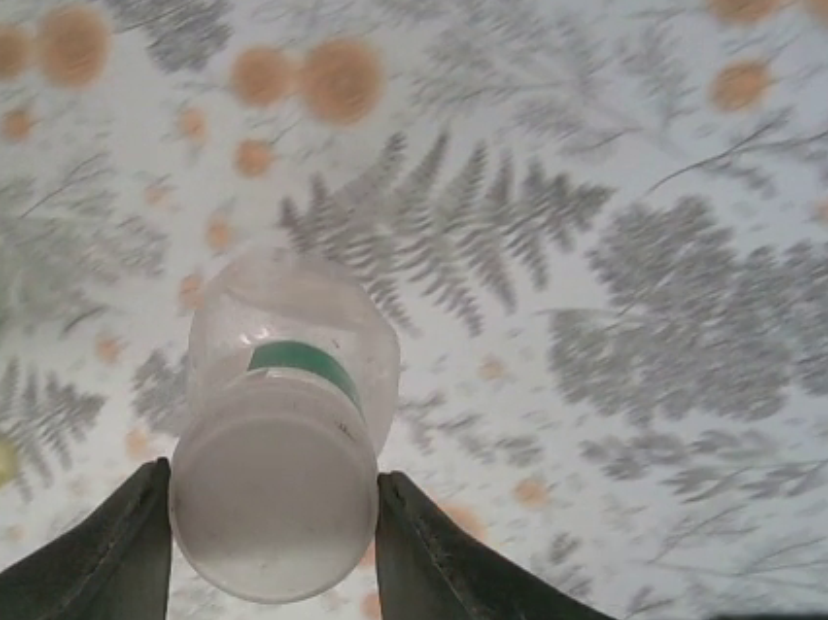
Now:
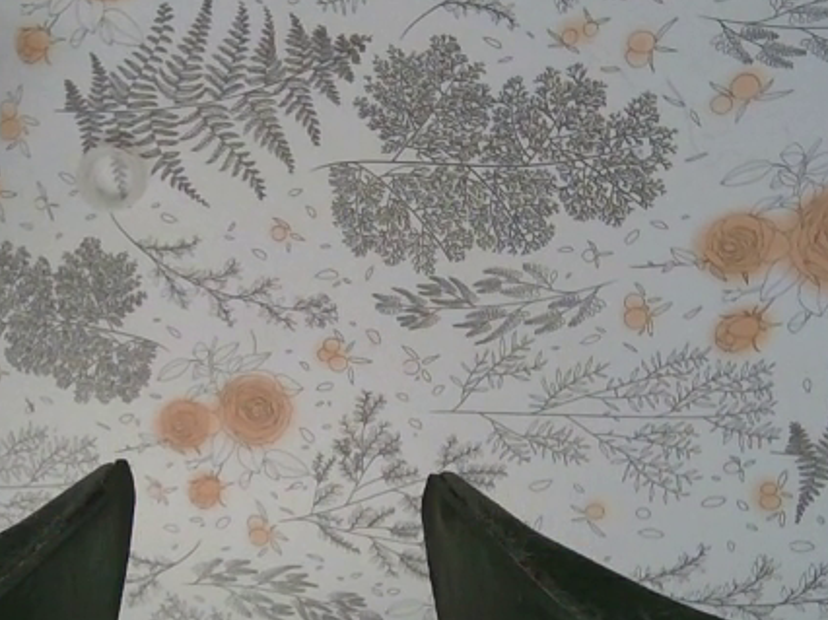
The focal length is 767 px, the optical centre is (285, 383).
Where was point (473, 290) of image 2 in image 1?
[688, 450]
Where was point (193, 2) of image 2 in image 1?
[428, 135]
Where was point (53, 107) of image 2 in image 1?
[267, 222]
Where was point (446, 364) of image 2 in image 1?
[649, 517]
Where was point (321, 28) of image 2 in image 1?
[563, 175]
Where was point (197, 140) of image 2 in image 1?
[415, 271]
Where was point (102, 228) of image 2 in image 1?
hidden
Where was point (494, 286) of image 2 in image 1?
[711, 448]
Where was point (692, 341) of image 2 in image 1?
out of view
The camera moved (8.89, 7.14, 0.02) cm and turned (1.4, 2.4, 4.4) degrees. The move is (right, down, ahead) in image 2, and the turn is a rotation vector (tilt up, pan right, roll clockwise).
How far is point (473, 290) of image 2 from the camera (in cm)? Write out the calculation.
Match in image 1: (688, 450)
Lens distortion: small
Without the rotation = (688, 450) rotated by (-1.4, -2.4, -4.4) degrees = (653, 438)
Shift in x = 653 - 473 = 180 px
Pixels from centre = 653 - 285 = 368 px
Depth = (focal length × move right - pixels from centre × move ahead) / shift = (767 × 8.89 - 368 × 0.02) / 180 = (6818.63 - 7.36) / 180 = 6811.27 / 180 = 37.8 cm
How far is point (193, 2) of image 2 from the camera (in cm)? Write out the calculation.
Match in image 1: (428, 135)
Lens distortion: small
Without the rotation = (428, 135) rotated by (-1.4, -2.4, -4.4) degrees = (376, 148)
Shift in x = 376 - 193 = 183 px
Pixels from centre = 376 - 285 = 91 px
Depth = (focal length × move right - pixels from centre × move ahead) / shift = (767 × 8.89 - 91 × 0.02) / 183 = (6818.63 - 1.82) / 183 = 6816.81 / 183 = 37.3 cm
